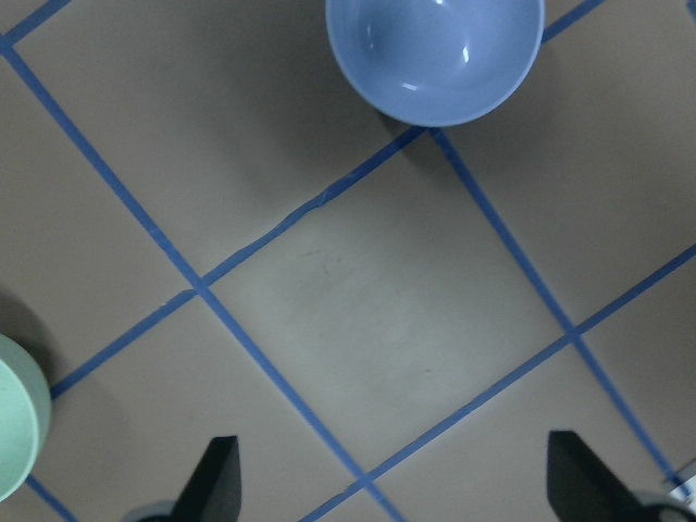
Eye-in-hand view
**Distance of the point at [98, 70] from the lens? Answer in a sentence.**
The point at [98, 70] lies at roughly 40.1 centimetres from the camera.

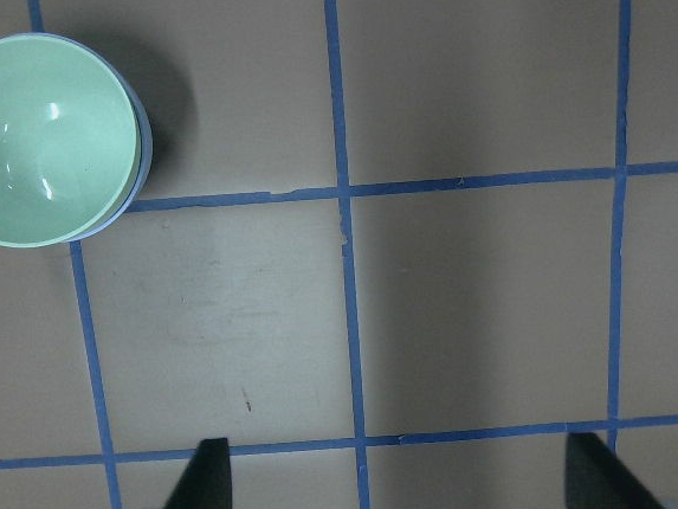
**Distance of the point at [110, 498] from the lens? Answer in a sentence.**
The point at [110, 498] lies at roughly 54.0 centimetres from the camera.

